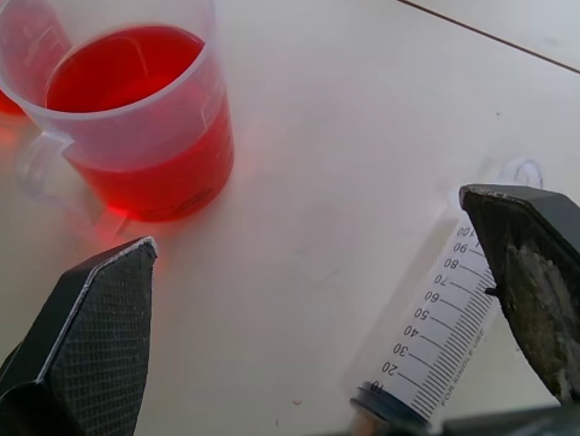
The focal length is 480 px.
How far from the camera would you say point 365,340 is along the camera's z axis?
21.9cm

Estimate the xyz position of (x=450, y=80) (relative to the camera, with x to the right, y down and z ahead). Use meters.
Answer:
(0.096, -0.082, 0.285)

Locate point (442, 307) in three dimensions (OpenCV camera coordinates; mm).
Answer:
(71, 42, 226)

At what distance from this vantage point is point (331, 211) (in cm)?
24.5

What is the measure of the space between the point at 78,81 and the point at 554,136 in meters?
0.253

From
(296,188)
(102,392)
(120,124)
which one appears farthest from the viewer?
(296,188)

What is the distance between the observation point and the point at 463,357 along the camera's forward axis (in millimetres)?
216

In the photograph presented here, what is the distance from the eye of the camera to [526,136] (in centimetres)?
27.1

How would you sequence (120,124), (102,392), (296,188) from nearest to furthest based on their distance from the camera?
(102,392)
(120,124)
(296,188)

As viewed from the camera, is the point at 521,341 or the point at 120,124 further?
the point at 120,124

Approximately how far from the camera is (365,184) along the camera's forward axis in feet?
0.829

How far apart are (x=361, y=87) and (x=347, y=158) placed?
50 mm

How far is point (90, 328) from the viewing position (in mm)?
70

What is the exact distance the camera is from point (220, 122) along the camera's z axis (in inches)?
8.03

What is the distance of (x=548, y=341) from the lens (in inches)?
2.98

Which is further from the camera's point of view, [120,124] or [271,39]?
[271,39]

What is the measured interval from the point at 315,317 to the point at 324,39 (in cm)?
17.1

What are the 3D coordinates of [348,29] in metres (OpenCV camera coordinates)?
(0.037, -0.119, 0.297)

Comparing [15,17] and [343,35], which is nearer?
[15,17]

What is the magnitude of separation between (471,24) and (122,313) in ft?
0.995

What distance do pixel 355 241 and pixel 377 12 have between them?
16.0 cm

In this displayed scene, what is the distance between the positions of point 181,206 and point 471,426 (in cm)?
19.5

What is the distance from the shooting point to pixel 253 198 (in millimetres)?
245
